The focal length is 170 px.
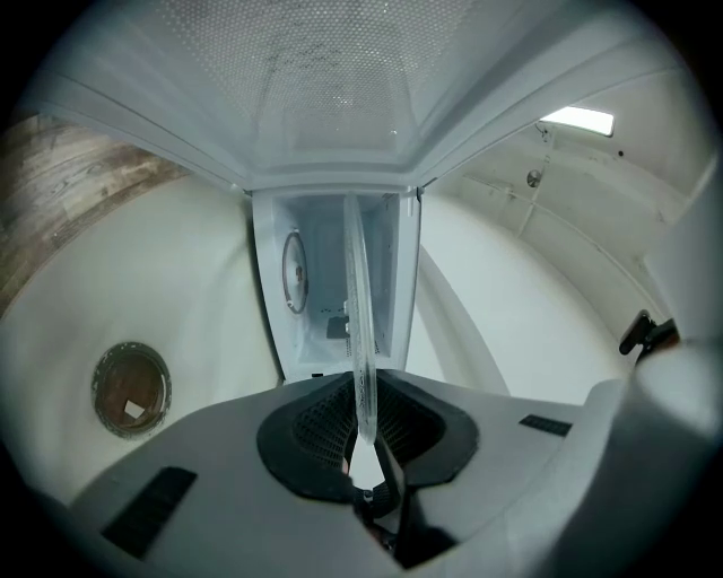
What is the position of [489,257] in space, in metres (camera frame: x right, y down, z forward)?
(0.945, -0.217, 1.098)

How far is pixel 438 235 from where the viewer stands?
124.4cm

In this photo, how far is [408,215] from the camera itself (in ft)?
0.783

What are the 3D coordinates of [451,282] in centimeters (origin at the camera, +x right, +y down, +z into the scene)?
(45.8, -2.1, 83.1)

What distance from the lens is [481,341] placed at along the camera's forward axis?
58.9cm

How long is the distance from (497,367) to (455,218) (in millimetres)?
1610

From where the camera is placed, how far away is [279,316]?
11.90 inches

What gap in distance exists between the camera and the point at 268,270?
276mm

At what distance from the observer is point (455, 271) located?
913 millimetres

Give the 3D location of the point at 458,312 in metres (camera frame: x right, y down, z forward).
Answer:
(0.444, 0.119, 0.735)

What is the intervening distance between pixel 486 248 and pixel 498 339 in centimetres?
90.4

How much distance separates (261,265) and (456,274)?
0.940 metres

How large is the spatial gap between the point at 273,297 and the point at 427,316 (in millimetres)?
754

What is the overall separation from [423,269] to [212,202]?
108.5cm

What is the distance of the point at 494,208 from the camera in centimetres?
185.9

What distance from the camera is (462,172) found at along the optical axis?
2343 mm

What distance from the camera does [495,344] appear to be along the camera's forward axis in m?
0.579

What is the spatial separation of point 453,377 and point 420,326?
0.276 m
